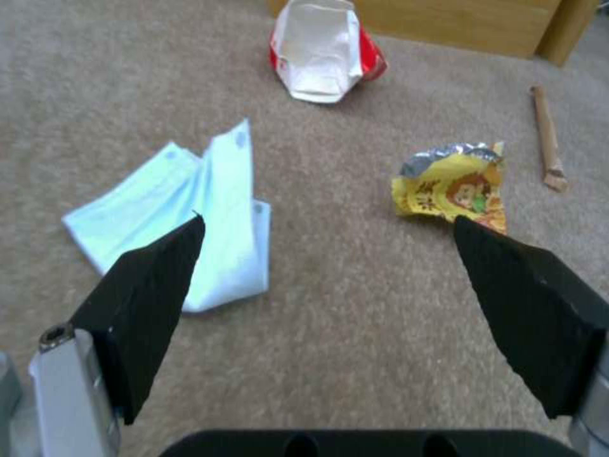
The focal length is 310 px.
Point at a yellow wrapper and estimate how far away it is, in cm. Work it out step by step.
Position in the image: (453, 186)
Edges: (391, 191), (500, 187)
Size in pixels = √((500 − 391)² + (191 − 187)²) = 109 px
Physical size ≈ 9.3 cm
Distance = focal length × physical size ÷ size in pixels = 310 × 9.3 ÷ 109 = 26.4 cm
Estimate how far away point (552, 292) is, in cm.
7.9
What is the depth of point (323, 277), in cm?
24.4
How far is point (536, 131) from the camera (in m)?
0.485
